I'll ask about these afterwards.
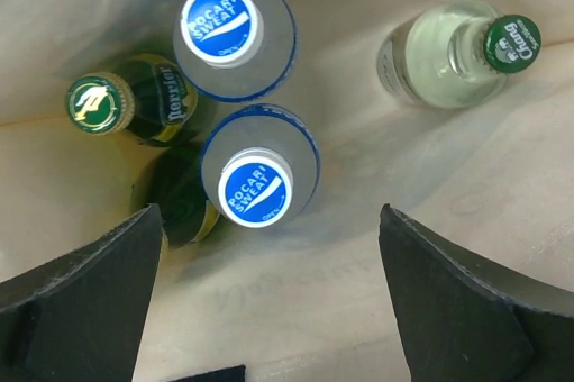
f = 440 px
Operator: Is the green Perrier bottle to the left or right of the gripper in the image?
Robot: left
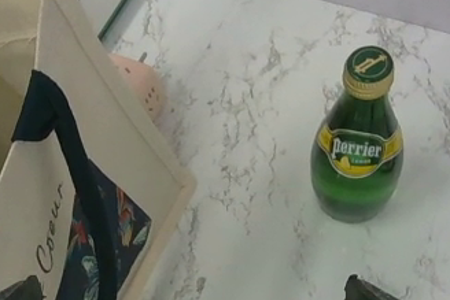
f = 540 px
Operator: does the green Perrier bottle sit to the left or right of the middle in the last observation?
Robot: right
